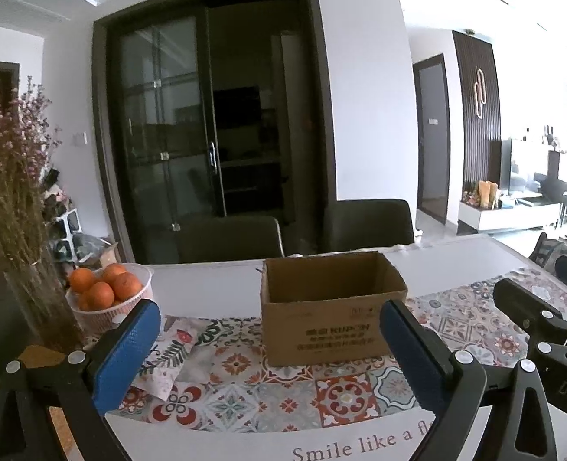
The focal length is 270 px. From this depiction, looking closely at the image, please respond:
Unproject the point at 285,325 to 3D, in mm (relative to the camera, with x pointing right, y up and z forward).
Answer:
(5, -148, 399)

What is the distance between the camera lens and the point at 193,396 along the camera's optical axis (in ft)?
1.215

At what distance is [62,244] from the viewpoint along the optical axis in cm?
143.6

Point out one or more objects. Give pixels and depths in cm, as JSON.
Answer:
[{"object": "patterned table runner", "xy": [238, 369], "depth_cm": 43.6}, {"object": "open brown cardboard box", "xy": [326, 312], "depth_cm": 39.0}, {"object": "floral pouch", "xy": [169, 356], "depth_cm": 40.2}]

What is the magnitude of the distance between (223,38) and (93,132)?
1.106 meters

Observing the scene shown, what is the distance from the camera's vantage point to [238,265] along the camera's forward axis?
82.7 centimetres

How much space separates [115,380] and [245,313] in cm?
55.0

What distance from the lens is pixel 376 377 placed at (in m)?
0.390

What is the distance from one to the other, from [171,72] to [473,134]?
294.5 centimetres

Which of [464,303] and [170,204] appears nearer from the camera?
[464,303]

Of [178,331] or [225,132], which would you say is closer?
[178,331]

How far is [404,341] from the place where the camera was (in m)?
0.090

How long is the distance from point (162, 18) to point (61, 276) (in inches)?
80.16

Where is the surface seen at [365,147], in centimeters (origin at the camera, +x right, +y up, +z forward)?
(51.5, 51.6, 155.8)

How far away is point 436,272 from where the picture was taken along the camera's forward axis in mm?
681

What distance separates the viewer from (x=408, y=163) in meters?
1.613

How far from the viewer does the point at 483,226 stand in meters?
2.177

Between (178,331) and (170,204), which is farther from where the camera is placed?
(170,204)
